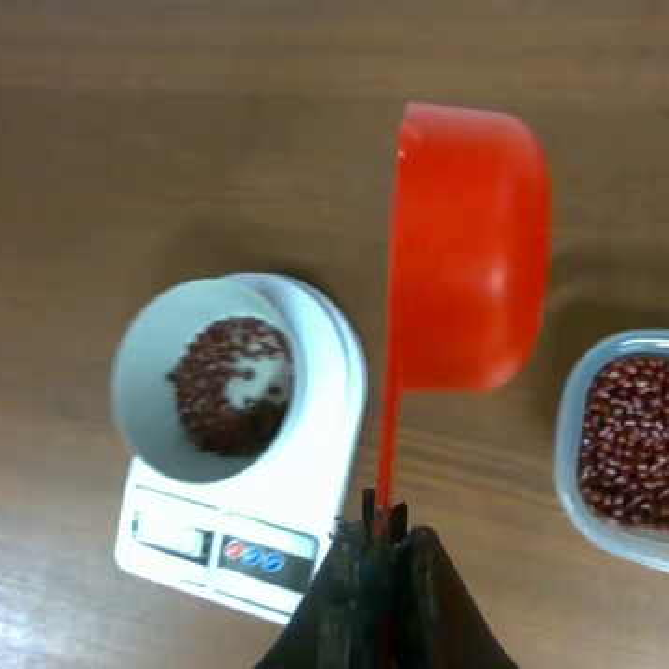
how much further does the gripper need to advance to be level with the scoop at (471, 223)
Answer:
approx. 0.024 m
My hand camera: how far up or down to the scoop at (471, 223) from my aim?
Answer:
up 0.047 m
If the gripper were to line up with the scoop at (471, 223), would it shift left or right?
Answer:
right
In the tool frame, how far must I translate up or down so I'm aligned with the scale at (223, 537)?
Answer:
down 0.221 m
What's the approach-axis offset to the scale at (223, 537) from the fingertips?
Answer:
approx. 0.238 m
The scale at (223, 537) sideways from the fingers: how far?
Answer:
left 0.118 m
